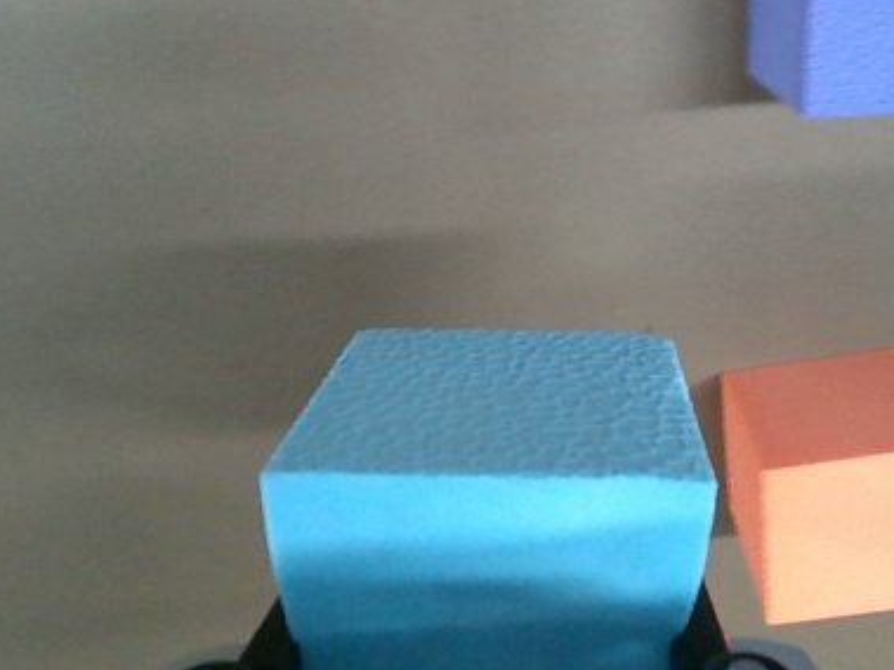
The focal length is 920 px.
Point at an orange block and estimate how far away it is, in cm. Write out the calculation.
Location: (845, 480)
Edges: (834, 358), (868, 612)
Apparent span = sqrt((868 - 834)**2 + (612 - 358)**2) = 256 px
Actual span ~ 8.2 cm
Distance from the camera = focal length * actual span / apparent span = 920 * 8.2 / 256 = 29.5 cm
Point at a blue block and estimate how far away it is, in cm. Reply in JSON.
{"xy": [487, 557], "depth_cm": 12.3}
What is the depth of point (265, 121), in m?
0.27
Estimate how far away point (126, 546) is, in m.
0.33
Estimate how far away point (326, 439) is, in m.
0.13
